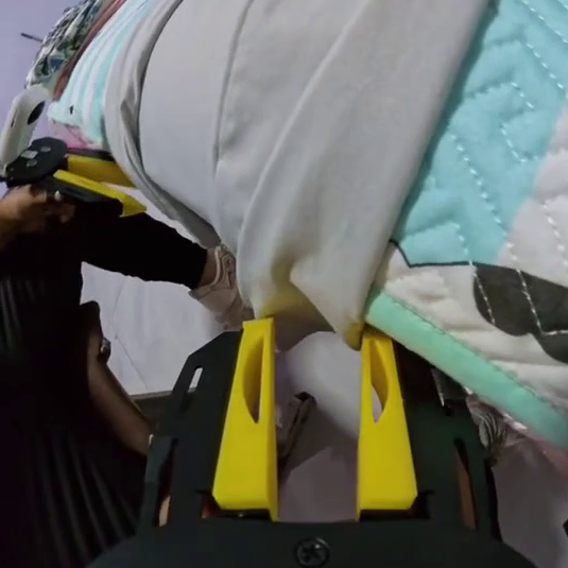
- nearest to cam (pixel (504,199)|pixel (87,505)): Pixel (504,199)
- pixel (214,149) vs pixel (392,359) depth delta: 54 millimetres
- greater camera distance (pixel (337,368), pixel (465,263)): Pixel (337,368)
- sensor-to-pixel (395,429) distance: 67 millimetres
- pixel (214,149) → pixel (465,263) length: 127 millimetres
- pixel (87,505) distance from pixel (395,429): 262 millimetres
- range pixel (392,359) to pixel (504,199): 60 millimetres
